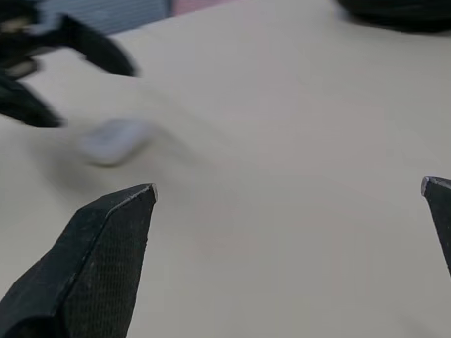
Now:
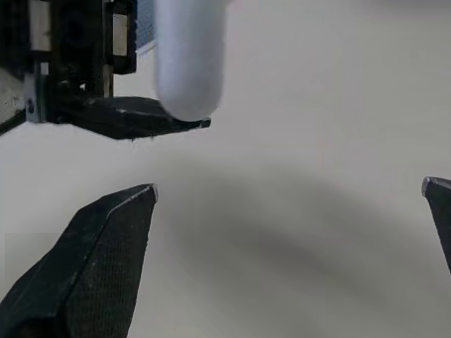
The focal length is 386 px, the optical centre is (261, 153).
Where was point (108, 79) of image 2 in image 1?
moved
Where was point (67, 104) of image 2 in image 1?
moved
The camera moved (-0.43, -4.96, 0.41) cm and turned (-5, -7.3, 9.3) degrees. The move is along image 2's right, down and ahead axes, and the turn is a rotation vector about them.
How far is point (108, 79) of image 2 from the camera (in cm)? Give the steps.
In image 1: it moved, so can't triangulate
Estimated depth ≈ 18.0 cm
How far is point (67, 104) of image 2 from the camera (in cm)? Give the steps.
In image 1: it moved, so can't triangulate
Estimated depth ≈ 16.1 cm
